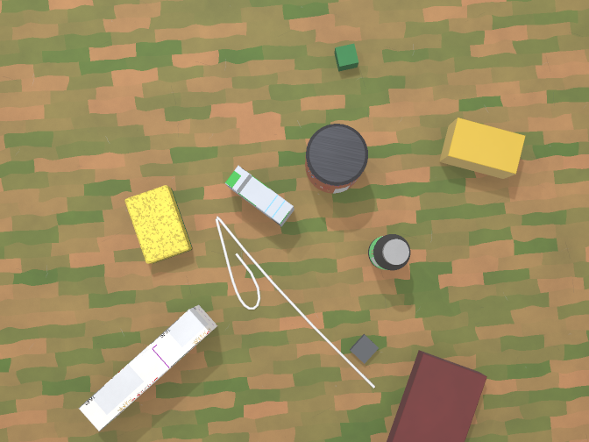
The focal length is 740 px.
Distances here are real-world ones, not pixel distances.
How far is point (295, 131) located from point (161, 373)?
352 millimetres

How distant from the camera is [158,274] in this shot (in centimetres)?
97.2

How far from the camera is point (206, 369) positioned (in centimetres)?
96.5

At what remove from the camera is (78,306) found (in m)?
0.970

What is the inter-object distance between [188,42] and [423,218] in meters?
0.391

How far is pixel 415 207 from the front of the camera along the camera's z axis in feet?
3.194

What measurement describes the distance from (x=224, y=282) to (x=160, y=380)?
0.150m

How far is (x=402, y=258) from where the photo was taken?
0.853 metres

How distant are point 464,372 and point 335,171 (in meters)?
0.306

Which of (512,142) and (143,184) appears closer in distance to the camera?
(512,142)

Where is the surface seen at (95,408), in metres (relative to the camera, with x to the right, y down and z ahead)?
(-0.234, 0.220, 0.878)

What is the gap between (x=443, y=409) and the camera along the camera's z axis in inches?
36.30

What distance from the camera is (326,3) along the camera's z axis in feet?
3.242

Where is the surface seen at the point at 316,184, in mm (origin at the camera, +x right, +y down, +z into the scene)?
(28, -46, 933)

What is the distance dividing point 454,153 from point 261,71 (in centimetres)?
27.8

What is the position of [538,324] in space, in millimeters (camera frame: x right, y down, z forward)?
(324, 138, 964)

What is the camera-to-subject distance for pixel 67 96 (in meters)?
0.984

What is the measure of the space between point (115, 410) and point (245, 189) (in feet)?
0.993

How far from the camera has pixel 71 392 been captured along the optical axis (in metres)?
0.965
